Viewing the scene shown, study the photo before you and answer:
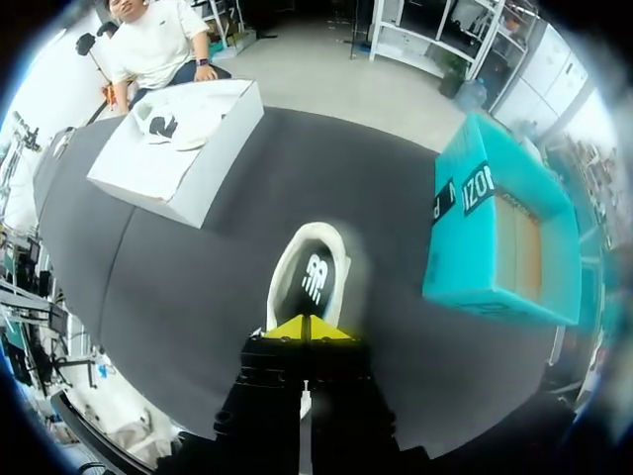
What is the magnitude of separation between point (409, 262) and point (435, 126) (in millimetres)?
1725

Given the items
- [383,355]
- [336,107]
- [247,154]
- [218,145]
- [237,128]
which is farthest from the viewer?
[336,107]

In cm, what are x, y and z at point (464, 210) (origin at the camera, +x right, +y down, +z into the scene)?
(20.2, -3.9, 21.6)

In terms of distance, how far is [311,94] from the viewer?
1.462 m

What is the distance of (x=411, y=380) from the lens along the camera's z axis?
24.9 centimetres

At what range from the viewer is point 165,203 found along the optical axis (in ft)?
0.769

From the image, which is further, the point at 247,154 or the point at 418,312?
the point at 247,154

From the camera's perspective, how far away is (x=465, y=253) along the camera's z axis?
196 mm

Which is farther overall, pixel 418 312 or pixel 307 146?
pixel 307 146

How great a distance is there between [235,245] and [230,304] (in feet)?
0.300

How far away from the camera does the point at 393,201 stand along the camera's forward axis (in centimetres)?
33.1

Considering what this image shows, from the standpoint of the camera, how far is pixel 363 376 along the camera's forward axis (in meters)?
0.068

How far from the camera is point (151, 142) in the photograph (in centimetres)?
38.3

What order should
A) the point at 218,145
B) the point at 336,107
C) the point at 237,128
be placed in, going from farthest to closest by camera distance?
the point at 336,107
the point at 237,128
the point at 218,145

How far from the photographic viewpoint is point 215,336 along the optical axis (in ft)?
0.906

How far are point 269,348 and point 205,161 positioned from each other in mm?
294

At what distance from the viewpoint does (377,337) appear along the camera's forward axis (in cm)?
27.3

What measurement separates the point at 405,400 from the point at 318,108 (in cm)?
174.1

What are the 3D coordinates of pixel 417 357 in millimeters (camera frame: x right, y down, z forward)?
(171, 186, 259)

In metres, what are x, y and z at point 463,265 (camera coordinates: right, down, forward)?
(0.179, 0.030, 0.194)

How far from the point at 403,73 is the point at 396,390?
2.641 m

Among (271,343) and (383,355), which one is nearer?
(271,343)

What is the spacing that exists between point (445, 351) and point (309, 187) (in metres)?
0.366
